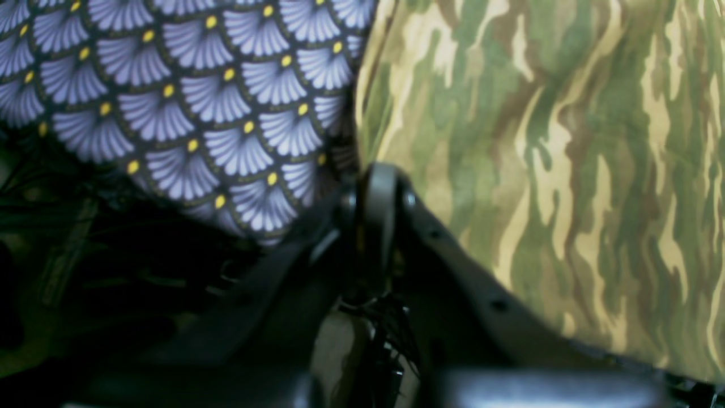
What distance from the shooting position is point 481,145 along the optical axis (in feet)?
0.520

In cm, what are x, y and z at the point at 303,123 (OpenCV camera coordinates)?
(-3.3, -4.3, 15.6)

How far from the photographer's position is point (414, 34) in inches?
6.10

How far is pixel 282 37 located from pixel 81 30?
0.091 meters

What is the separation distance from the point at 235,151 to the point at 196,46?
0.055 meters

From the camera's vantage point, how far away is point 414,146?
150 millimetres

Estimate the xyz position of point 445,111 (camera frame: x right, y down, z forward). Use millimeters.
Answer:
(39, -48, 156)

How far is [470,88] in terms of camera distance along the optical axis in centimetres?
16.0

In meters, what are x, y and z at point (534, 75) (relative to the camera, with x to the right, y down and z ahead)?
(0.091, -0.072, 0.168)

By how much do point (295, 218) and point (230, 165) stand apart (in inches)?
1.56

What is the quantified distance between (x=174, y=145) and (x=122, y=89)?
35 millimetres

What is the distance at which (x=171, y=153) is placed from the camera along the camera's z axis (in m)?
0.143

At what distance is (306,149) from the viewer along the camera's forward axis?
15.5 centimetres

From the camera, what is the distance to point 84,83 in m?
0.137

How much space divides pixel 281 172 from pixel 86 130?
0.283 ft

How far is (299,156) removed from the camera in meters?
0.154

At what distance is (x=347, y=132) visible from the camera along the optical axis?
0.160 meters

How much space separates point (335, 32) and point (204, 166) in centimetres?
9.7
